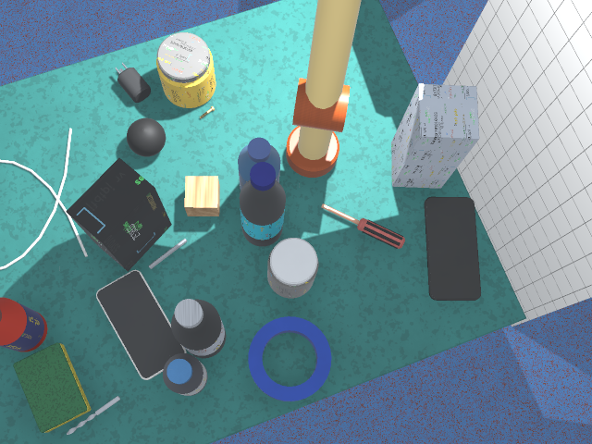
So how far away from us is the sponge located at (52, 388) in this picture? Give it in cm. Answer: 93.1
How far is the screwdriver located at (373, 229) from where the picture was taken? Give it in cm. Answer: 102.0
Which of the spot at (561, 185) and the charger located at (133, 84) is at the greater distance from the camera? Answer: spot at (561, 185)
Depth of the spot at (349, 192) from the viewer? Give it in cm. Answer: 105.4
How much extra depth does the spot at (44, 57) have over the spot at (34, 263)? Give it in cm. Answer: 106.7
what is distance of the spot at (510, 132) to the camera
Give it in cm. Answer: 155.1
